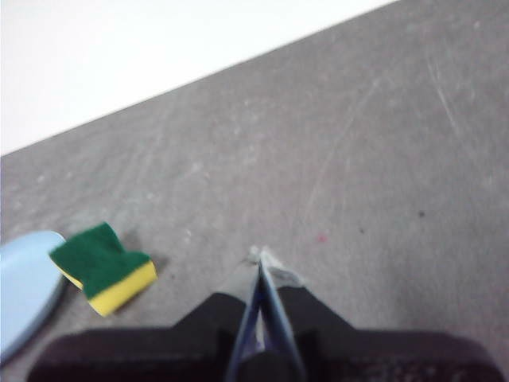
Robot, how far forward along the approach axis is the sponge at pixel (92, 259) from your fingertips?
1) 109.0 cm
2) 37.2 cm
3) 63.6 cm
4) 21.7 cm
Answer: 4
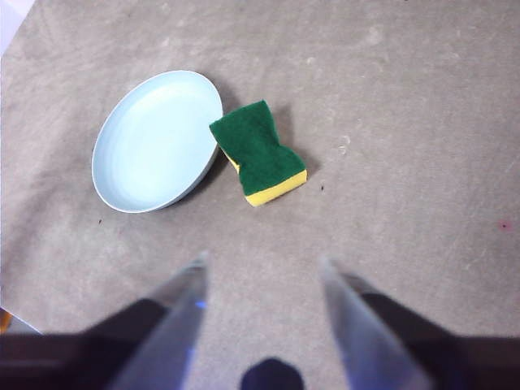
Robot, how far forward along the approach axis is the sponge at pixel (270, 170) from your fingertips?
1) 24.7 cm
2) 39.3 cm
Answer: 1
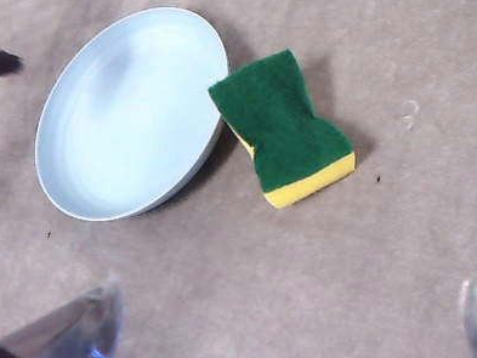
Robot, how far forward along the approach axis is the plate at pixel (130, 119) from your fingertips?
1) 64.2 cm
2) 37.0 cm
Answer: 2
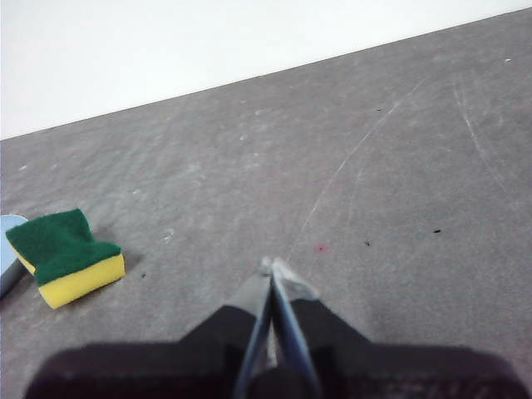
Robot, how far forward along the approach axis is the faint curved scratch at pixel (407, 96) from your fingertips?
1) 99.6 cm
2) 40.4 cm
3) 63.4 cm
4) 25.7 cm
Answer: 2
